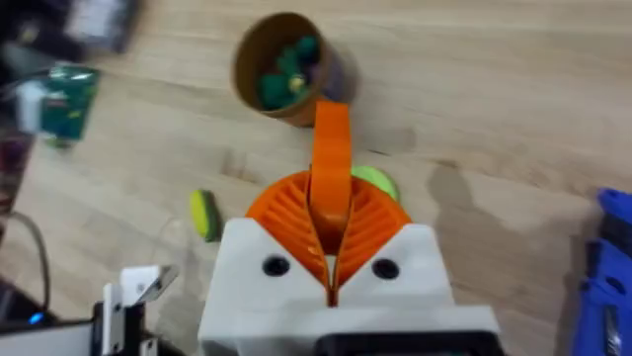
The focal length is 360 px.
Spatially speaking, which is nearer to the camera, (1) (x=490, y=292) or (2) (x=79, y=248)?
(1) (x=490, y=292)

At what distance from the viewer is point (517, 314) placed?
393mm

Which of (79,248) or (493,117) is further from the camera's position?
(79,248)

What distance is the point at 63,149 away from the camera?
799mm

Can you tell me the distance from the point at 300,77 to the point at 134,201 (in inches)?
16.07

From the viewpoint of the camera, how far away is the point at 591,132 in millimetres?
405

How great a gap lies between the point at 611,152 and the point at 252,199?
1.523 ft

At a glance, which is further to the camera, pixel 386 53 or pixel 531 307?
pixel 386 53

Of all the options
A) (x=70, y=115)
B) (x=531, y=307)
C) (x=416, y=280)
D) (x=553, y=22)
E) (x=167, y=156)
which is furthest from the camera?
(x=70, y=115)

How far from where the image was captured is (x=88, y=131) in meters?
0.778

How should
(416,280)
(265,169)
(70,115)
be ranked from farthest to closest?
(70,115)
(265,169)
(416,280)

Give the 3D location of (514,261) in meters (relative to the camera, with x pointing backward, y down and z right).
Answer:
(-0.406, 0.100, 0.219)

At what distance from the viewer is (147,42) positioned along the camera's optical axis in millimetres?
764

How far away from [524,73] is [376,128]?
194mm

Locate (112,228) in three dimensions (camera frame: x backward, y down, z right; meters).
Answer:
(-0.683, 0.106, -0.394)

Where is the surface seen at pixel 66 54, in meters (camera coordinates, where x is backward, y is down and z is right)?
(-0.863, -0.283, -0.608)

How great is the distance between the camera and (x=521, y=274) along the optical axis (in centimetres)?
40.1

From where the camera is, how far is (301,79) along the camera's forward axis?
50.0 centimetres

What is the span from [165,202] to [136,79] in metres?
0.288

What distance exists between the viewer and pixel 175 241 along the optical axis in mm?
613

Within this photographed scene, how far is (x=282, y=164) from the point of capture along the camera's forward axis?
55.9 centimetres

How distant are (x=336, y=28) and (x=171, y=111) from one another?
0.347 metres

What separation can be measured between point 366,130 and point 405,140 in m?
0.058
